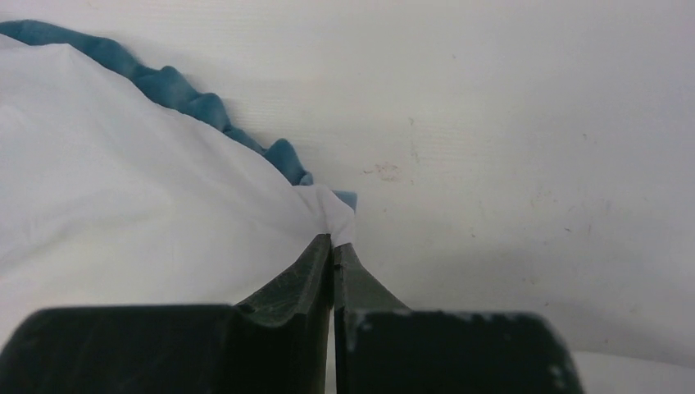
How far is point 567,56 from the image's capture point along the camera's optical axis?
38.0cm

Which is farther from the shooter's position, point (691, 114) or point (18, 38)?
point (691, 114)

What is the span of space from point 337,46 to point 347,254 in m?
0.264

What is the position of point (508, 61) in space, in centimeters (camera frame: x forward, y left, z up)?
(36.6, -16.9, 14.6)

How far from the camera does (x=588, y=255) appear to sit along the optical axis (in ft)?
1.368

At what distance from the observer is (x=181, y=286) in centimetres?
28.9

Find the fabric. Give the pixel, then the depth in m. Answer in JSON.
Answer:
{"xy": [122, 190], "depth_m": 0.270}

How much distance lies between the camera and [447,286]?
0.380 meters

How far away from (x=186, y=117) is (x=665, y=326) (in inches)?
24.12

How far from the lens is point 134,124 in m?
0.255

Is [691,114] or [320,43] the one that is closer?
[320,43]

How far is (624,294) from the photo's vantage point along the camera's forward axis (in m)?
0.436

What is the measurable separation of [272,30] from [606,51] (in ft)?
1.191

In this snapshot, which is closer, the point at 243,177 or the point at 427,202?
the point at 243,177

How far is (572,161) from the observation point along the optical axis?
15.60 inches

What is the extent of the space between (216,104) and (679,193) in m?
0.546

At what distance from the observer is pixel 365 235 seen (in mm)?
354

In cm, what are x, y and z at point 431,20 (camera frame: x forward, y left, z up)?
(34.4, -8.4, 17.7)
